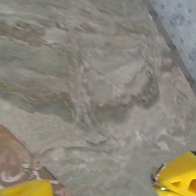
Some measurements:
1. Range to the key at pixel (162, 188)? A rough figure will do.
186 millimetres.
2. How far off is the point at (19, 60) from whoever took this picture? A rough figure will do.
405 millimetres.
3. Of the point at (191, 152) and the point at (139, 96), which is a longer way from the camera?
The point at (139, 96).
4. What's the depth to the point at (111, 155)? A rough figure will do.
434 millimetres.
5. Tell me how far into the scene the point at (125, 163) sits, measured from the camera. A rough figure will do.
443 millimetres.
